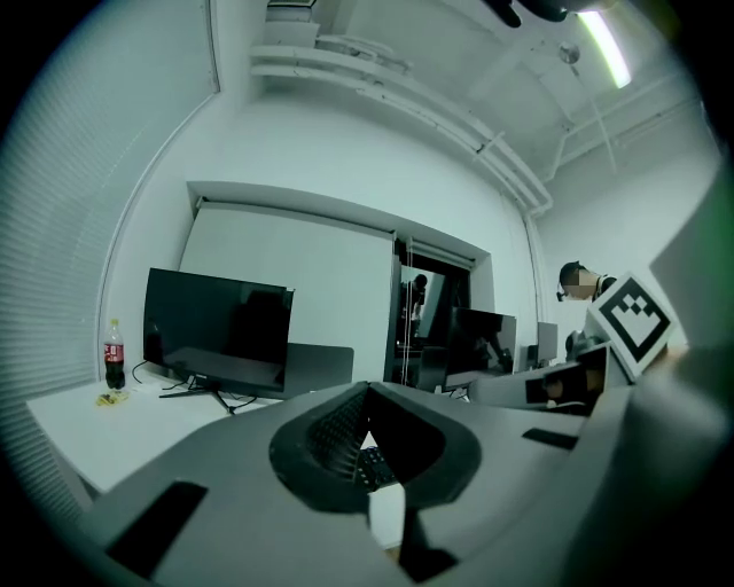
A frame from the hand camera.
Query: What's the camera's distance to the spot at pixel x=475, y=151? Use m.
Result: 1.259 m
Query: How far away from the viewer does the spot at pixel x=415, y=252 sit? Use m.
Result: 1.253 m
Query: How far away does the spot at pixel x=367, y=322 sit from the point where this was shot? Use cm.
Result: 100.2 cm
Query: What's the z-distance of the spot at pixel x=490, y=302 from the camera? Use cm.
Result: 124.4 cm
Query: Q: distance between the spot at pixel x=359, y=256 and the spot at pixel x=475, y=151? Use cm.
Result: 164.8 cm
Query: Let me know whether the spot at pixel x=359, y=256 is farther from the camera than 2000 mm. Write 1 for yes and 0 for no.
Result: 0
